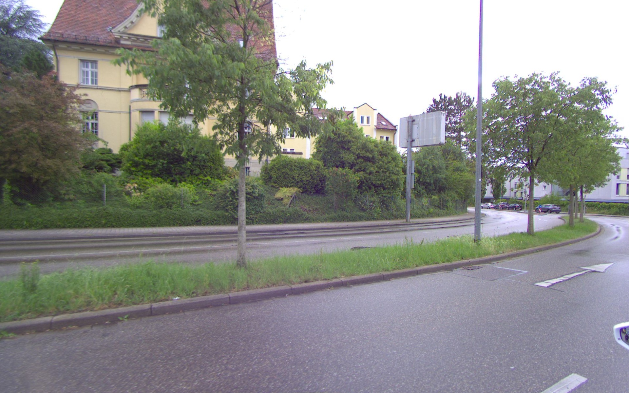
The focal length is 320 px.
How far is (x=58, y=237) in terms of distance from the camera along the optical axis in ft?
34.1

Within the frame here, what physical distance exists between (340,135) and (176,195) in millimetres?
12288

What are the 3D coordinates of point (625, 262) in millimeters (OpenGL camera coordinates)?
(7897, -1576, -8254)

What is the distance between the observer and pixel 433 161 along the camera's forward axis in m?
31.6

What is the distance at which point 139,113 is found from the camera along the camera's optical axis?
21.2 meters

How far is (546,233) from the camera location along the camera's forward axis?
12.5 meters

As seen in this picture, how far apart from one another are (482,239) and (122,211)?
44.8ft

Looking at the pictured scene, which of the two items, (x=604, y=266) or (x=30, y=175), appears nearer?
(x=604, y=266)

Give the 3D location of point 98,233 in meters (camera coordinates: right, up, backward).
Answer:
(-7.68, -1.18, -11.32)

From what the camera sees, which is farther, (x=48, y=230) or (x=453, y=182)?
(x=453, y=182)

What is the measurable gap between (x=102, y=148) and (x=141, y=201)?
603cm

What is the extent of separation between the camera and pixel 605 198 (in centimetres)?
6201

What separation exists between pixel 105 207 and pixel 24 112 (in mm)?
4307

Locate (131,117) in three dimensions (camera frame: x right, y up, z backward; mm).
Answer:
(-12309, 5207, -21383)

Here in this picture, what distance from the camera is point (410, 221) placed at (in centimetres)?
2140

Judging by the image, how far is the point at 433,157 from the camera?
32.9 m

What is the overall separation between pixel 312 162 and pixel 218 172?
600 cm

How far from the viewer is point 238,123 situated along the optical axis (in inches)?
220

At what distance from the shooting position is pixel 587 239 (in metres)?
13.1

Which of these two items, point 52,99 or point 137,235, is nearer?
point 137,235

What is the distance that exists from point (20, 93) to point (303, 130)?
1228 centimetres

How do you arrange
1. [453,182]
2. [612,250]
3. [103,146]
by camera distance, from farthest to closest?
1. [453,182]
2. [103,146]
3. [612,250]

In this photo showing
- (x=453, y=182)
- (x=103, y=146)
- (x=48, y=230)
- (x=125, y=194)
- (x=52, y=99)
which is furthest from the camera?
(x=453, y=182)
